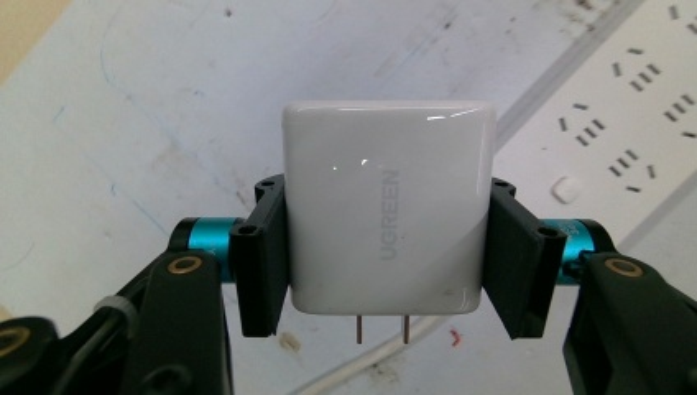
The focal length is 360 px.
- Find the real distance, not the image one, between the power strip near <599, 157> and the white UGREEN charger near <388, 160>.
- about 178 millimeters
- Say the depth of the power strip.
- about 202 millimeters
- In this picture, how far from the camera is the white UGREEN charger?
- about 85 millimeters
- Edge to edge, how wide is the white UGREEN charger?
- about 49 millimeters
